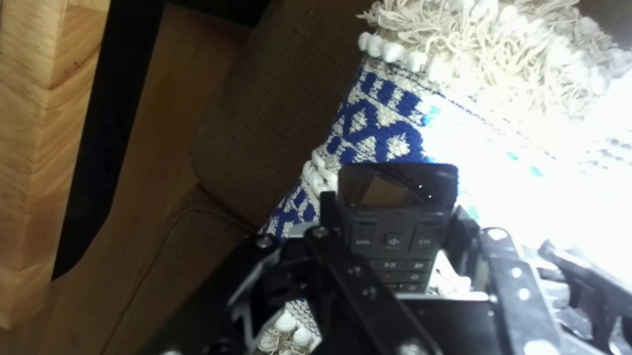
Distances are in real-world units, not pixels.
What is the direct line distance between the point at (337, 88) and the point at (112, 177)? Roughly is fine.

~239 millimetres

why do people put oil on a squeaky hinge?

oil cuts the friction between the metal parts, so they slide quietly instead of rubbing.

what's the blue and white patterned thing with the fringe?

a woven cushion or throw pillow

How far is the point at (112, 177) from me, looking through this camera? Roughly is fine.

~314 millimetres

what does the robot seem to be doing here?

picking up or moving a remote

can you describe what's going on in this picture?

a dark gripper is at the bottom of the view, with a black remote held up between its jaws. behind it there's a blue and white woven cushion with cream tassels on a brown couch, and a light wooden surface sits off to the left. strong light is washing out the right side.

